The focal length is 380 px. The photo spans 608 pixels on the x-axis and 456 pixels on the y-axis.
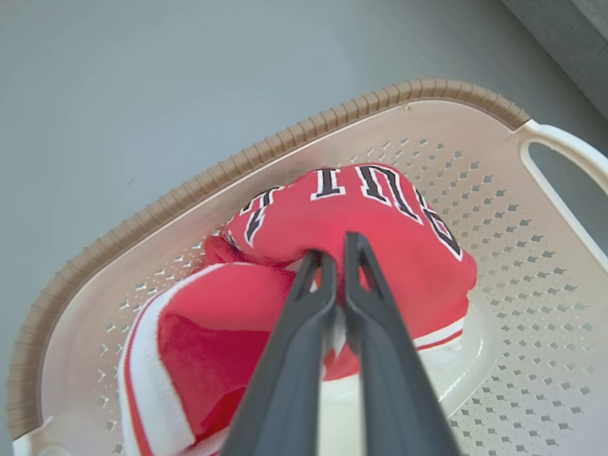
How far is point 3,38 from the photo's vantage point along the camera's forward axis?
341mm

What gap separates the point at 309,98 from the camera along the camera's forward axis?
0.348 meters

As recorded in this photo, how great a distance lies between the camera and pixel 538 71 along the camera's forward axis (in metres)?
0.371

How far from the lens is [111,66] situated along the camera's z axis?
0.342 m

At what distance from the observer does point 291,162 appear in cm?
19.5

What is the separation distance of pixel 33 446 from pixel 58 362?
0.104 ft

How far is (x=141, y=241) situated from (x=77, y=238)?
0.554 feet

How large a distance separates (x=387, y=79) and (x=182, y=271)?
266 millimetres

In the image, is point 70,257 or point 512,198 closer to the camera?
point 512,198

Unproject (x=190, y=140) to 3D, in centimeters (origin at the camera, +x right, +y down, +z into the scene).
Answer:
(-9.9, -7.7, 33.1)

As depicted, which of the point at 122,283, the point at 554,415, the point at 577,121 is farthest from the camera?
the point at 577,121

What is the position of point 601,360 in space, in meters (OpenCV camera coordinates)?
(0.171, 0.076, 0.201)

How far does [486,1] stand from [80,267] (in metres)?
0.455

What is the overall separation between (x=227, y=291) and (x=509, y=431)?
217 mm

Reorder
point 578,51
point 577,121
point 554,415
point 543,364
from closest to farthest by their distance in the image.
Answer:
point 554,415, point 543,364, point 578,51, point 577,121

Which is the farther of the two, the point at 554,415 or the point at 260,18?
the point at 260,18

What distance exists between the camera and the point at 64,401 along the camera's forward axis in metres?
0.162

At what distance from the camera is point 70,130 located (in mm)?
325

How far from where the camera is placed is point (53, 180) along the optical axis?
31.5 centimetres

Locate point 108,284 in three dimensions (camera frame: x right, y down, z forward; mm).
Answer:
(-90, 26, 177)

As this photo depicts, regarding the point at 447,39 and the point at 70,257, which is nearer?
the point at 70,257

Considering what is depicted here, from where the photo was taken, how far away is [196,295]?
116 millimetres

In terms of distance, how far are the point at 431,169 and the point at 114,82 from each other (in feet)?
0.935
